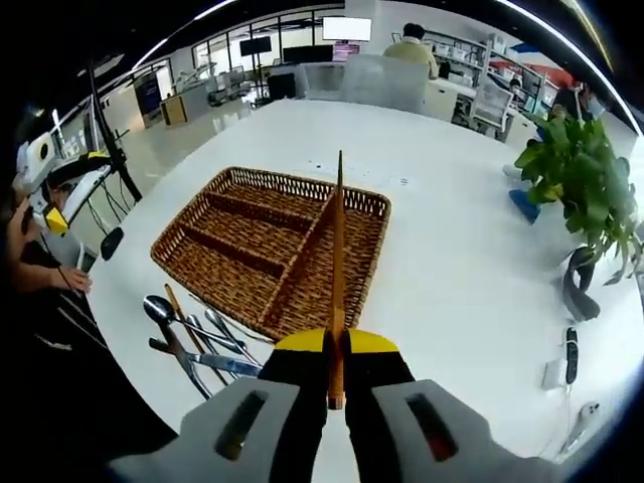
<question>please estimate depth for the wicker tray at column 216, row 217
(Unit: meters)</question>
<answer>0.375 m</answer>
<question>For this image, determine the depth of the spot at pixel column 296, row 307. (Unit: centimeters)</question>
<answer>26.6 cm</answer>
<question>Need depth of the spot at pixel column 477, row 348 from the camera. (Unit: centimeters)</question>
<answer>22.3 cm</answer>
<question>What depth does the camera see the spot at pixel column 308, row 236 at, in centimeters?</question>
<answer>28.9 cm</answer>
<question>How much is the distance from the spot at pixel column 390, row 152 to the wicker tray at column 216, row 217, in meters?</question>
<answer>0.459 m</answer>
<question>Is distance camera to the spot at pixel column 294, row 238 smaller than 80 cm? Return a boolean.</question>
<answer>true</answer>
